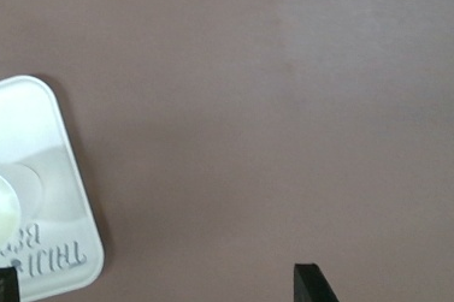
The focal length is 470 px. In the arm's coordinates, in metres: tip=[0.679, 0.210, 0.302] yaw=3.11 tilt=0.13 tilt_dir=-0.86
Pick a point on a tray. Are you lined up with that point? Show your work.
Tray: pixel (58, 116)
Where the gripper would land: (200, 157)
Gap right in the image ≈ -0.140 m
Gap up in the image ≈ 0.044 m
Image right, in the arm's axes = (cos(yaw), sin(yaw)) = (cos(3.11), sin(3.11)) = (-1.000, 0.032)
Image up, in the arm's axes = (-sin(yaw), cos(yaw)) = (-0.032, -1.000)
Move = gap right × image right + gap up × image up = -0.140 × (-1.000, 0.032) + 0.044 × (-0.032, -1.000) = (0.139, -0.048) m
New position = tip + move = (0.679, 0.210) + (0.139, -0.048) = (0.818, 0.162) m
Distance to move = √(0.139² + (-0.048)²) = 0.147 m
Lined up (within 0.02 m)? 0.147 ≥ 0.02, so no
